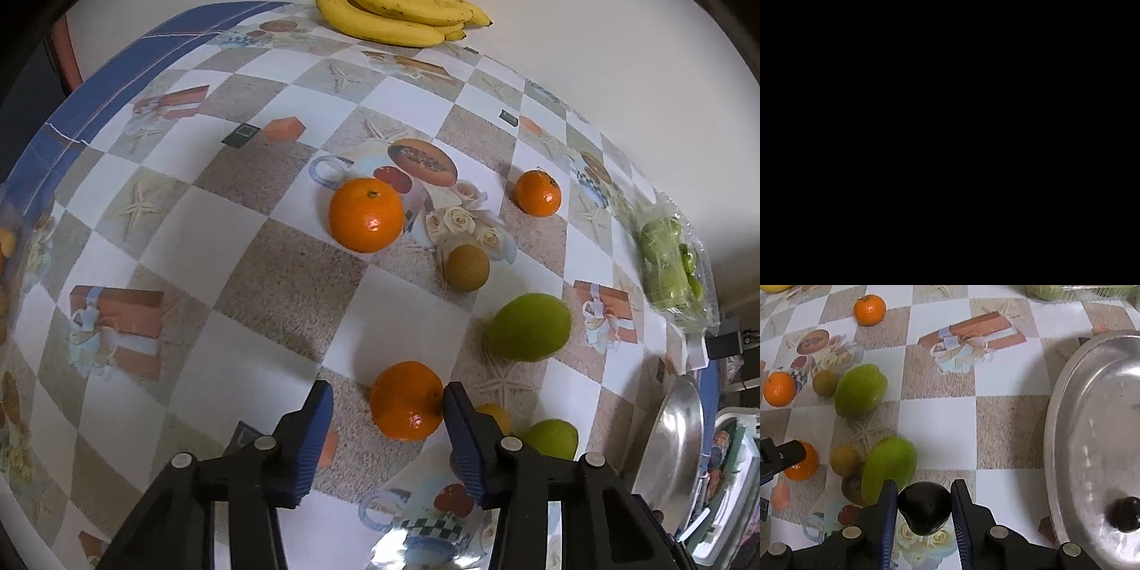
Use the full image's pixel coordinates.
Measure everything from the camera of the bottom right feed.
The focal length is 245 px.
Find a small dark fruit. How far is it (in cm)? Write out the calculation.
Location: (924, 507)
Endpoints: (904, 519), (949, 492)
Size in pixels = √((949 − 904)² + (519 − 492)²) = 52 px
True size ≈ 2.5 cm
Distance = focal length × true size / size in pixels = 245 × 2.5 / 52 = 11.8 cm
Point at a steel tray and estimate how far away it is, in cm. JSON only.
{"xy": [1102, 397], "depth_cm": 16.7}
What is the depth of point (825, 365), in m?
0.255
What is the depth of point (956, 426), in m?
0.195
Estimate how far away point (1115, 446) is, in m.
0.153
